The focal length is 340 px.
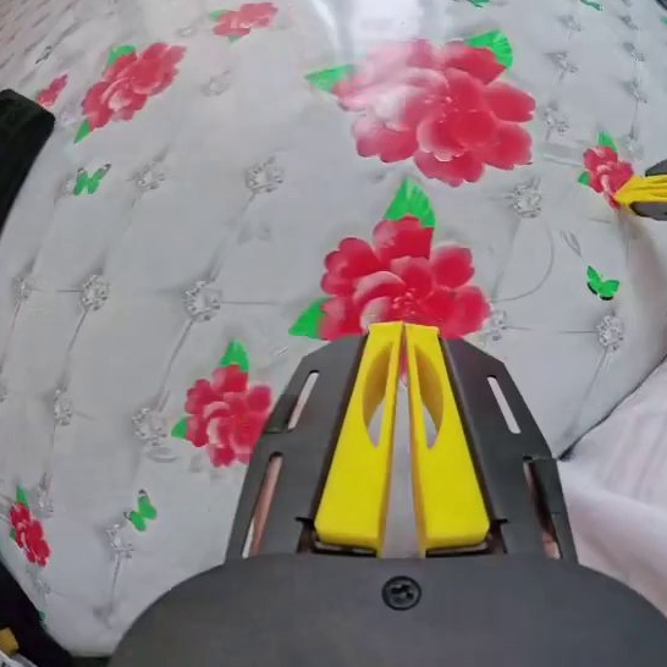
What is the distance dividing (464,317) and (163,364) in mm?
292

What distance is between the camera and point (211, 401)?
1.028ft

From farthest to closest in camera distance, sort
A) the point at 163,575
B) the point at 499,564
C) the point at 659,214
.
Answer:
the point at 163,575 → the point at 659,214 → the point at 499,564

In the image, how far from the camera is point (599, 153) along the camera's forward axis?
0.299m

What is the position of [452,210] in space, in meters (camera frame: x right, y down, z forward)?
(0.113, -0.121, 0.308)

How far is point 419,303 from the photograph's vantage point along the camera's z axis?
303 millimetres

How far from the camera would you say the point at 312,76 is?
342 millimetres

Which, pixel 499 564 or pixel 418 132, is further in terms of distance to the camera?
pixel 418 132

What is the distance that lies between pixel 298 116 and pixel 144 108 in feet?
0.728

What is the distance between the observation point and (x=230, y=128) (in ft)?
1.127

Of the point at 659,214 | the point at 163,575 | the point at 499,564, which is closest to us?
the point at 499,564

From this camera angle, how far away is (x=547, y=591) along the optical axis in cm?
4.0

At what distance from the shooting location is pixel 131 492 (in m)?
0.310

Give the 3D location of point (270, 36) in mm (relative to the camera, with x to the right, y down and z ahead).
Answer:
(-107, -392, 359)

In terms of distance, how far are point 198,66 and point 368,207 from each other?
324 millimetres

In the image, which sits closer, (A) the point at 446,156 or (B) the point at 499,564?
(B) the point at 499,564

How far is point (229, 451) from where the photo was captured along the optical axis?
30.6 centimetres

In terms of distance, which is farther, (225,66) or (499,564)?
(225,66)

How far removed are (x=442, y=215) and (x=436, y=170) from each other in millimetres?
52

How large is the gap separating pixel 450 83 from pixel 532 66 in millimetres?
136

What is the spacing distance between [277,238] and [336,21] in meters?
0.333

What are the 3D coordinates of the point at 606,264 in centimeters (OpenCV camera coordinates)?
(28.7, -7.5, 28.3)

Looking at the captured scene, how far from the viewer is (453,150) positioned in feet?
1.031
